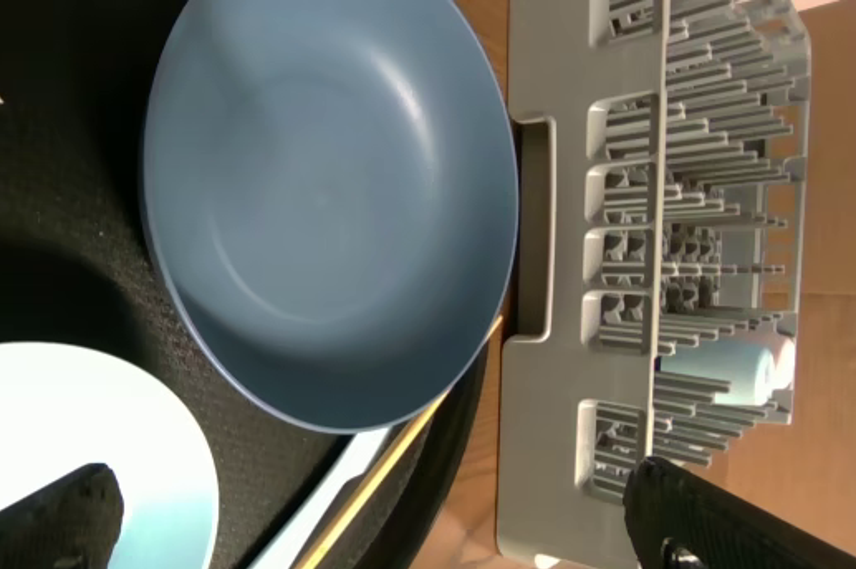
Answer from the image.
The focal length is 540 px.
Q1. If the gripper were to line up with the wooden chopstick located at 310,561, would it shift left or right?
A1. left

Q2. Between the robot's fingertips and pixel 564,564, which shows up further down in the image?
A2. pixel 564,564

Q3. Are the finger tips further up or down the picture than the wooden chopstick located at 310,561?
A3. up

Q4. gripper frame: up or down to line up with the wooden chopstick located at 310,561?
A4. down

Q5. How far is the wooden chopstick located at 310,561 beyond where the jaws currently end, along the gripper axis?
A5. ~0.105 meters

